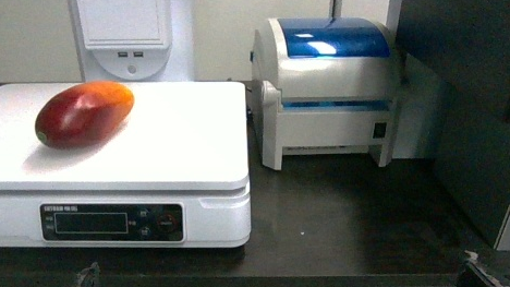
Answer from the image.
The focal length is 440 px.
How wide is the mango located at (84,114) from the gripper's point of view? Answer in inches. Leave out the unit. 2.5
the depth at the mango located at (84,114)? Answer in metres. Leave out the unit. 0.418
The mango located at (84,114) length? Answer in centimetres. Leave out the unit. 10.2
